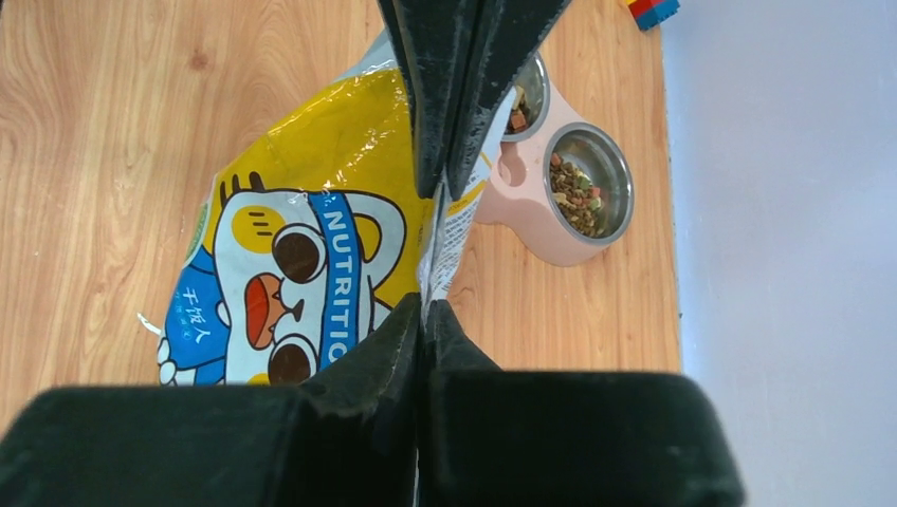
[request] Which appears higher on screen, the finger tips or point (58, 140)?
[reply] point (58, 140)
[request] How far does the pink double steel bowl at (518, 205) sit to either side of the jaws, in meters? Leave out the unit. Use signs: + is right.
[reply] +0.078
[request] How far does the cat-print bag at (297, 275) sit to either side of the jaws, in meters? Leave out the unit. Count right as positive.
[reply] -0.057
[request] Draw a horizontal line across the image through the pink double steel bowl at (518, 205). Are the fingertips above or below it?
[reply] below
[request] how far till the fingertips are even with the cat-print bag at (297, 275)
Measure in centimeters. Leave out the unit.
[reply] 3.5
